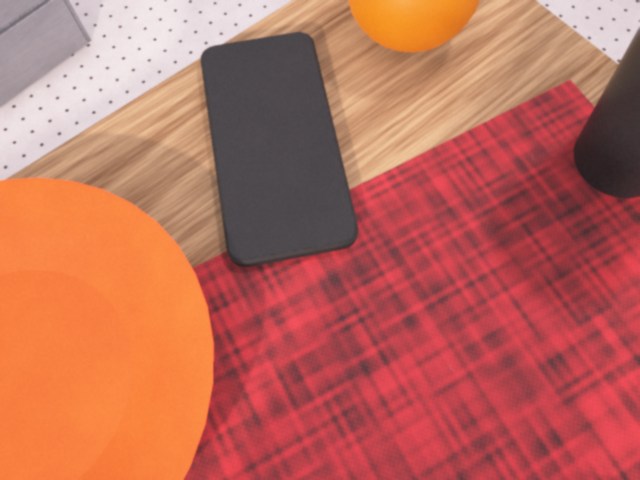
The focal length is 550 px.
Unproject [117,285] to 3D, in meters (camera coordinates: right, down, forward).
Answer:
(-0.102, 0.023, 0.276)

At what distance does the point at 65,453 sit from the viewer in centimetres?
25.0

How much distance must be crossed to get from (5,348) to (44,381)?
0.03m

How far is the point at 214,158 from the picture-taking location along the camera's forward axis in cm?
30.3

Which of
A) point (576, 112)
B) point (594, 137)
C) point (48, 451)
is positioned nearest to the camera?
point (48, 451)

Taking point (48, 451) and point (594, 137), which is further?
point (594, 137)

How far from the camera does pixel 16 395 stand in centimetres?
26.0

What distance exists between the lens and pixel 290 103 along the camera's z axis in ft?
1.03

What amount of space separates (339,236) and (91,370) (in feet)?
0.45

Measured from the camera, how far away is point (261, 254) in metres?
0.28

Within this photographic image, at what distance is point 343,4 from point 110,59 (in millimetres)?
1145

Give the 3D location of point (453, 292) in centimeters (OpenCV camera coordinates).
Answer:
(6.8, 2.7, 27.9)

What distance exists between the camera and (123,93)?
1.29m

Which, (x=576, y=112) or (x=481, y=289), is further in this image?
(x=576, y=112)

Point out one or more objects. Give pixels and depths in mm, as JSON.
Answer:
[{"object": "phone", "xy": [275, 151], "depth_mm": 303}]

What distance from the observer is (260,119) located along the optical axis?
1.020 ft

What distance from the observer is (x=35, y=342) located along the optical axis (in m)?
0.27

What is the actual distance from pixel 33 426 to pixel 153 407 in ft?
0.19
